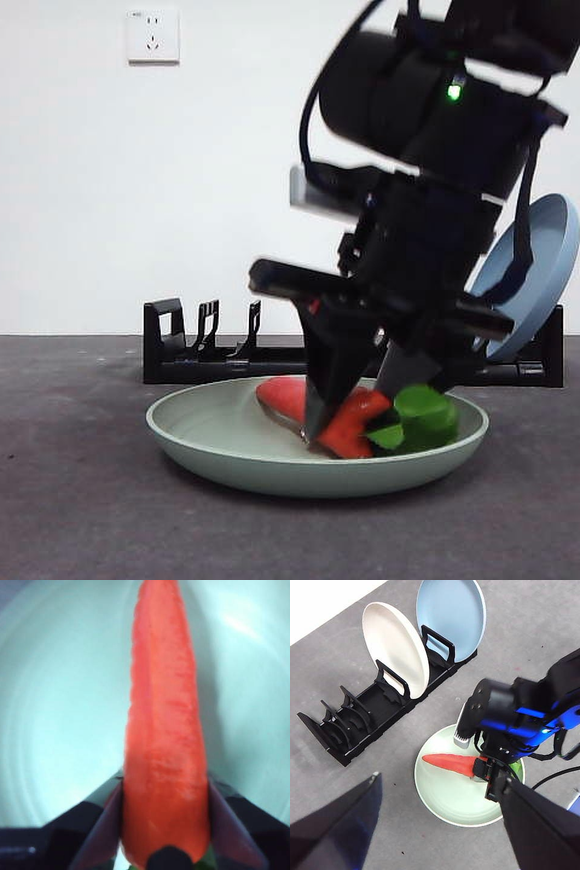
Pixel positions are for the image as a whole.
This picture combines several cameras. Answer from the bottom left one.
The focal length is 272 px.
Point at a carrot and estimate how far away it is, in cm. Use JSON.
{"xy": [164, 731], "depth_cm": 10.5}
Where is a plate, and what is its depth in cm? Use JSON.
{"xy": [40, 719], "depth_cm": 15.5}
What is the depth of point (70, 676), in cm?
15.4
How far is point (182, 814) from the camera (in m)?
0.10
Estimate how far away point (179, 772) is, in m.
0.10
